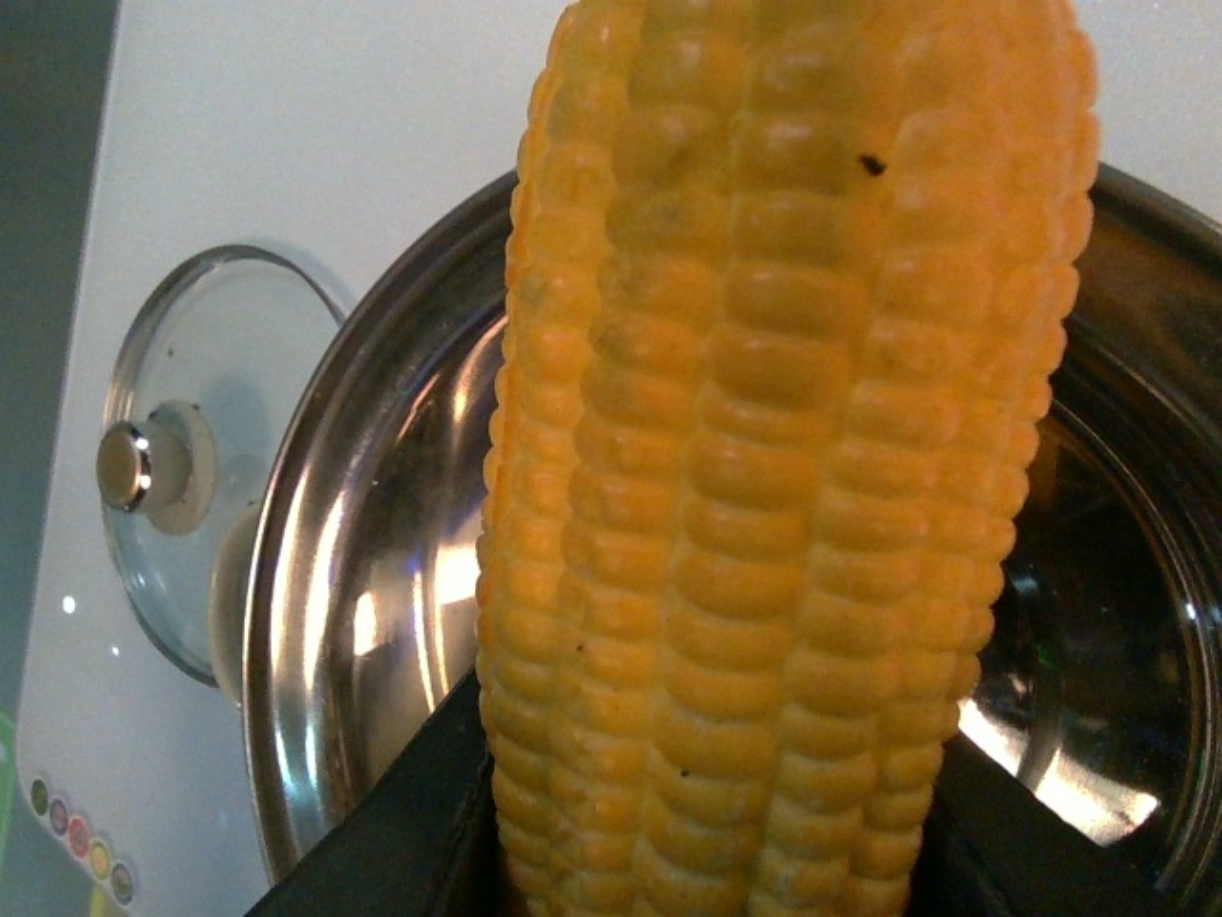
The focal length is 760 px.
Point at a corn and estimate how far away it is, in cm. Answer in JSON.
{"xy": [804, 214], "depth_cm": 5.6}
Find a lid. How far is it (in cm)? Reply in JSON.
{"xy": [226, 342], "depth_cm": 39.8}
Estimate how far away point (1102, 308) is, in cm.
11.0
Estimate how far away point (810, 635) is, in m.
0.060
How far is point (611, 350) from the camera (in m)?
0.060
